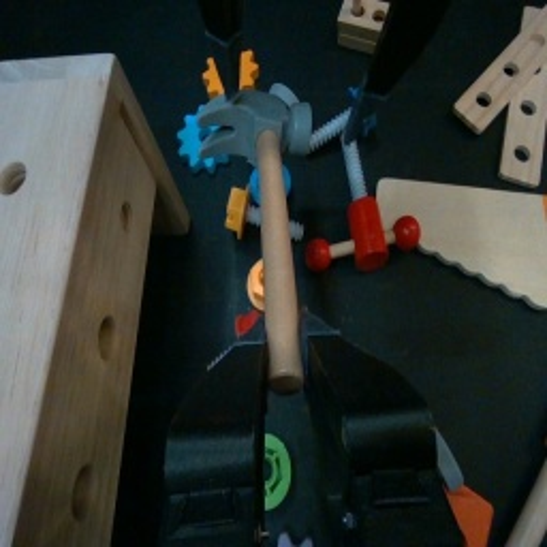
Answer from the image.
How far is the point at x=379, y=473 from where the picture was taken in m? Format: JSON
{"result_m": 0.071}
